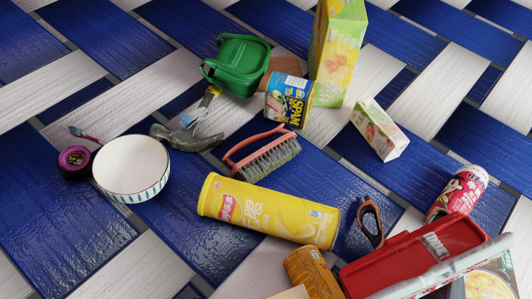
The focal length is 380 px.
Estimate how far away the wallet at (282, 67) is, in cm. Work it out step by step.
Edges: (256, 90), (302, 73)
Real size ≈ 10.4 cm
Size in pixels = √((302 - 256)² + (90 - 73)²) = 49 px
Distance = focal length × real size / size in pixels = 380 × 10.4 / 49 = 80.7 cm
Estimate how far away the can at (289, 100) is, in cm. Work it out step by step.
Edges: (293, 75), (281, 122)
Real size ≈ 9.1 cm
Size in pixels = √((293 - 281)² + (122 - 75)²) = 49 px
Distance = focal length × real size / size in pixels = 380 × 9.1 / 49 = 70.6 cm
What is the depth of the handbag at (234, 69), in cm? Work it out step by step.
Edges: (257, 37), (229, 93)
Real size ≈ 12.4 cm
Size in pixels = √((257 - 229)² + (93 - 37)²) = 63 px
Distance = focal length × real size / size in pixels = 380 × 12.4 / 63 = 74.8 cm
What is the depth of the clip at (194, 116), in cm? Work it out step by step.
Edges: (180, 124), (205, 107)
Real size ≈ 5.5 cm
Size in pixels = √((205 - 180)² + (124 - 107)²) = 30 px
Distance = focal length × real size / size in pixels = 380 × 5.5 / 30 = 69.7 cm
